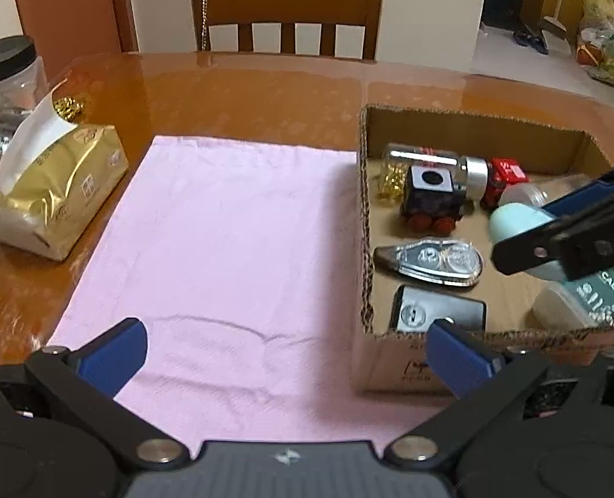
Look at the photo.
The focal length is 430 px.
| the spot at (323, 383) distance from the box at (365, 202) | 12.4cm |
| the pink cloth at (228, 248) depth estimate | 35.1cm |
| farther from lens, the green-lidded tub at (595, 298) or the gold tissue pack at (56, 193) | The gold tissue pack |
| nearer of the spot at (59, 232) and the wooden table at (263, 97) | The spot at (59, 232) |
